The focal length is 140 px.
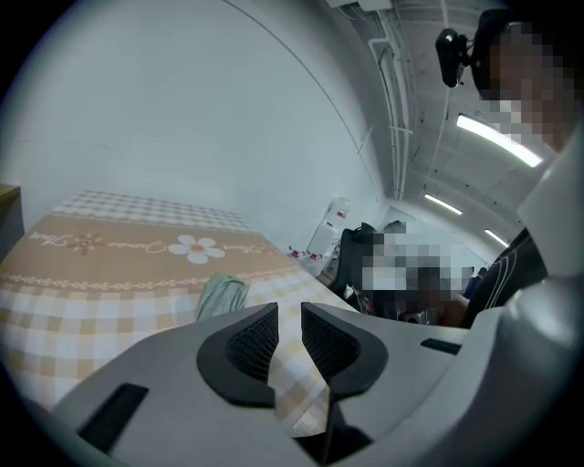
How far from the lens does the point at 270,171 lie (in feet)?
3.485

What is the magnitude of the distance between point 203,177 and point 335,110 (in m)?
1.489

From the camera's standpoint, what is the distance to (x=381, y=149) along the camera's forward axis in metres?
2.228

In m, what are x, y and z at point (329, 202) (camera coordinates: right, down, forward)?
(0.550, -0.445, 1.900)

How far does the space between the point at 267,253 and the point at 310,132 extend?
1208 mm

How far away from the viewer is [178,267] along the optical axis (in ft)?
0.983

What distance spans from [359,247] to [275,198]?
853 mm

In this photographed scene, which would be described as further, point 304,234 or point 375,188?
point 375,188

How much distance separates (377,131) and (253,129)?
2341 millimetres

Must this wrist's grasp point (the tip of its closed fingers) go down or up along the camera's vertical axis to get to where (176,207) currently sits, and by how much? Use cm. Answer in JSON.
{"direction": "up", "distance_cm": 19.7}

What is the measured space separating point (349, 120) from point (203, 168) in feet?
5.808

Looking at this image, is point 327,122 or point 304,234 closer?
point 327,122

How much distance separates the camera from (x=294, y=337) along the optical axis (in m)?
0.265

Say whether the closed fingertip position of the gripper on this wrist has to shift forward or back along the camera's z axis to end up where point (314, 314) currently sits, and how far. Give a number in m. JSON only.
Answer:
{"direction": "back", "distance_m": 0.023}

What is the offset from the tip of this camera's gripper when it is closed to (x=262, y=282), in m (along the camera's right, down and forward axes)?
(-0.098, 0.098, 0.302)

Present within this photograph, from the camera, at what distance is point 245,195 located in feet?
3.316

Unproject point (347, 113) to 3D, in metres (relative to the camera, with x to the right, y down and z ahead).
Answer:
(0.677, -1.464, 1.285)

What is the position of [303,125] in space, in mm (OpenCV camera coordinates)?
(108, -973, 1042)

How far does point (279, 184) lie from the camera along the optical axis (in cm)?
118.9

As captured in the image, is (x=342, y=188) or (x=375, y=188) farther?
(x=375, y=188)

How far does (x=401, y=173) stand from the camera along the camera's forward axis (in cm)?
253.3

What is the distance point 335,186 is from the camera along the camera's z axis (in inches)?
70.26

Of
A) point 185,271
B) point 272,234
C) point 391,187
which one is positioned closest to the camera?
point 185,271

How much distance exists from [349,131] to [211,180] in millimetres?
1748

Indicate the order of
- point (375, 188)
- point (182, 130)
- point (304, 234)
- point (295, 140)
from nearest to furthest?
1. point (182, 130)
2. point (295, 140)
3. point (304, 234)
4. point (375, 188)

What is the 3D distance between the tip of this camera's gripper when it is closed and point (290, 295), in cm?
32.6

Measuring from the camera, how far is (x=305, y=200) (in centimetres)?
151.6
